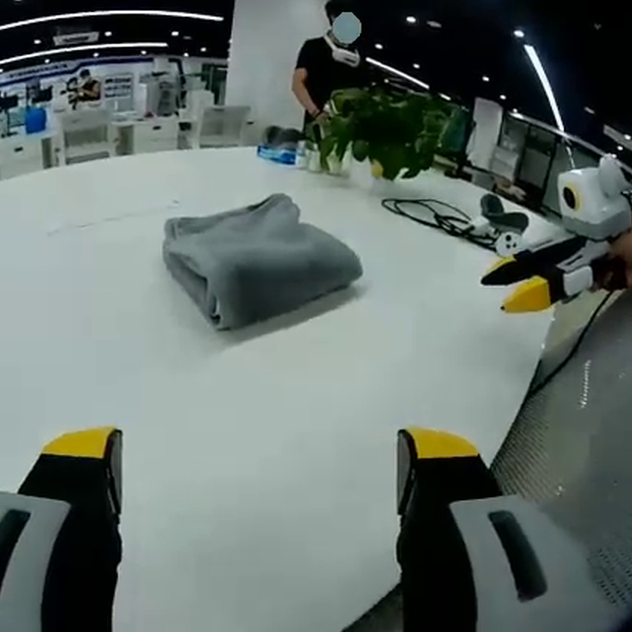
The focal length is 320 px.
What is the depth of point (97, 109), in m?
2.088
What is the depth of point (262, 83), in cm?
301.5
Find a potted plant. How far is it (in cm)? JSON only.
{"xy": [390, 127], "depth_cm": 67.0}
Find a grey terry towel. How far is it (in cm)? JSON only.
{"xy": [248, 263], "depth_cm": 28.3}
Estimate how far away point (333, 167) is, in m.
0.887
